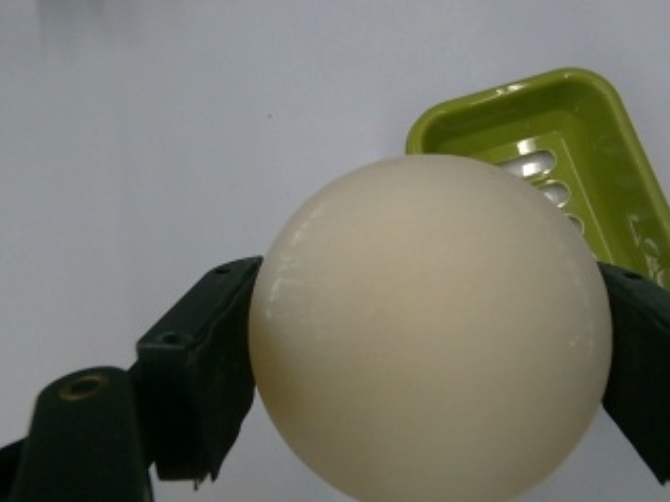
1. Which has the lower depth value, the spot at (x=5, y=49) or the cream round soap located at (x=428, y=329)?
cream round soap located at (x=428, y=329)
2. Identify whichever of the spot at (x=325, y=318) and the green dish located at (x=601, y=178) lies farther from the camera.
green dish located at (x=601, y=178)
3. distance camera the spot at (x=501, y=310)
Use centimeters. A rough figure will do. Leave out the unit.
7
